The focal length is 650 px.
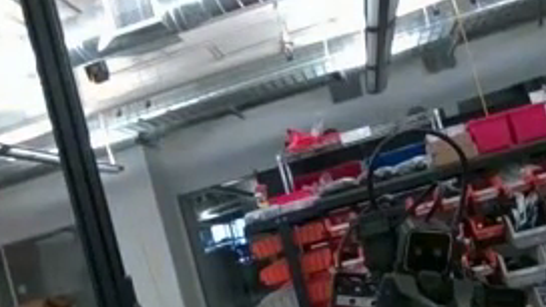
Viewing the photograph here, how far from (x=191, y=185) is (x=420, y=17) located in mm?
2021

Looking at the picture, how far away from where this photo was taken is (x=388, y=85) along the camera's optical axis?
5050mm

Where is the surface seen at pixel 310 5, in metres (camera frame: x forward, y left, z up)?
(4.306, -0.228, 0.934)

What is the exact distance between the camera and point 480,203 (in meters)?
2.359

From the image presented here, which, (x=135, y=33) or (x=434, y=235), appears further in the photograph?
(x=135, y=33)

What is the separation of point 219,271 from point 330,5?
2045mm

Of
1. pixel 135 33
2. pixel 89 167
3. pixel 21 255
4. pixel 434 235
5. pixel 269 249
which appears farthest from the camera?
pixel 21 255

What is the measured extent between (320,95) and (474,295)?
4495mm

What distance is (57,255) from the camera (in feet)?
15.665

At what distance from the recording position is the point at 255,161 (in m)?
4.972

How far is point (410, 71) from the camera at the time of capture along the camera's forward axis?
5.059 meters

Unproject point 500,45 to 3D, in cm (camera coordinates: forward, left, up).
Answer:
(481.2, -160.0, 75.0)

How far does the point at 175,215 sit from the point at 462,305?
4462 mm

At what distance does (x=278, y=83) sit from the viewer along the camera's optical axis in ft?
15.902

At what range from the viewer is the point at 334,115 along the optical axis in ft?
16.469

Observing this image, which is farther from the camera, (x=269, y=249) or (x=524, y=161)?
(x=269, y=249)

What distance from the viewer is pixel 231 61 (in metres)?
4.765

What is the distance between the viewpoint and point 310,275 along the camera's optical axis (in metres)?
2.741

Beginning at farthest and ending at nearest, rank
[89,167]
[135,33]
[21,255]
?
[21,255]
[135,33]
[89,167]

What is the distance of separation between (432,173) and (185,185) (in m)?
2.860

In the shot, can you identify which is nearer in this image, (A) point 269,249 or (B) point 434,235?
(B) point 434,235

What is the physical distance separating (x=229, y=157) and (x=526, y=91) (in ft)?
7.060

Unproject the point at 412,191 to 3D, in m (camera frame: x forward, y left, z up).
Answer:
(2.466, -0.517, -0.147)
